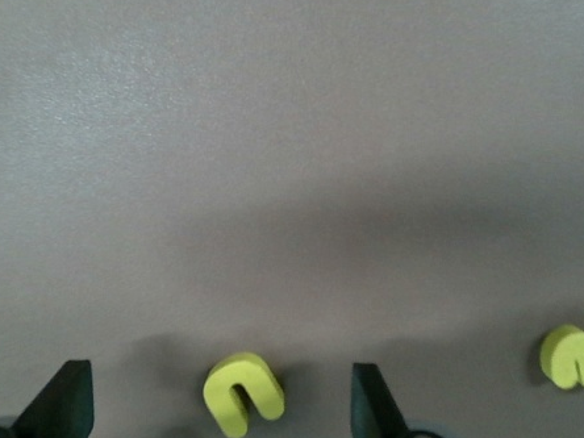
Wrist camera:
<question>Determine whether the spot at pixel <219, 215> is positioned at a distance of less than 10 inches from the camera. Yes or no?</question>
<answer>yes</answer>
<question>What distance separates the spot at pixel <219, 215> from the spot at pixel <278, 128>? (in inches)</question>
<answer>1.4</answer>
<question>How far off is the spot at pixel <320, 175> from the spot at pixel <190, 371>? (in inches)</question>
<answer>3.2</answer>
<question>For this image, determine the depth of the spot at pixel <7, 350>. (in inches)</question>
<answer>7.0</answer>
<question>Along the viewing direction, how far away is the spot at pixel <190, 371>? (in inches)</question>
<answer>7.1</answer>
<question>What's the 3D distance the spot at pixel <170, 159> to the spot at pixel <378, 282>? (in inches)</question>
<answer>3.2</answer>
